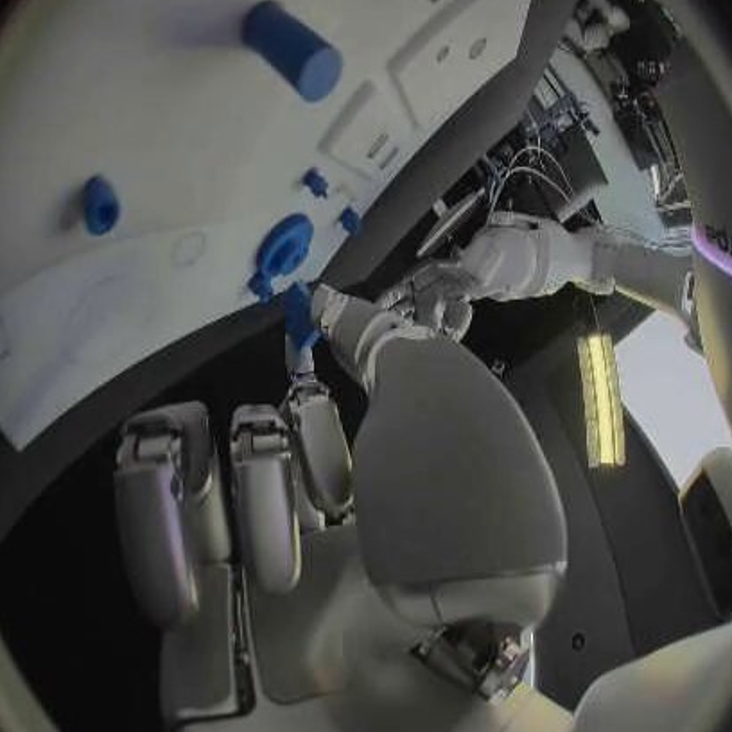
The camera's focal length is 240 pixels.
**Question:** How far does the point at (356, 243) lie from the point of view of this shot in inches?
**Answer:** 16.2 inches

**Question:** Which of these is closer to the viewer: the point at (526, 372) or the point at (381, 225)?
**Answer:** the point at (381, 225)

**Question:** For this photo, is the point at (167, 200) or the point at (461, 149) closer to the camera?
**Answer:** the point at (167, 200)

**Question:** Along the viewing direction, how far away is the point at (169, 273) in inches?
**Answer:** 4.7 inches

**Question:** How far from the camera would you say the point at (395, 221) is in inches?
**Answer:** 19.1 inches

